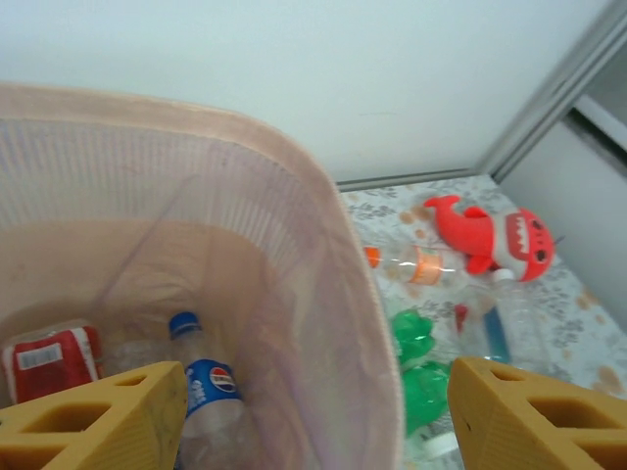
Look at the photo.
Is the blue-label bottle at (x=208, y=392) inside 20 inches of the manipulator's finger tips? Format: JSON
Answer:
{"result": true}
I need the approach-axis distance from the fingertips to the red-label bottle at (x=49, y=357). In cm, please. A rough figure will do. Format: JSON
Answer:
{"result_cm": 14}
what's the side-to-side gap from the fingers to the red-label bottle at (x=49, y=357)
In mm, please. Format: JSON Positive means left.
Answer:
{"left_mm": 189}
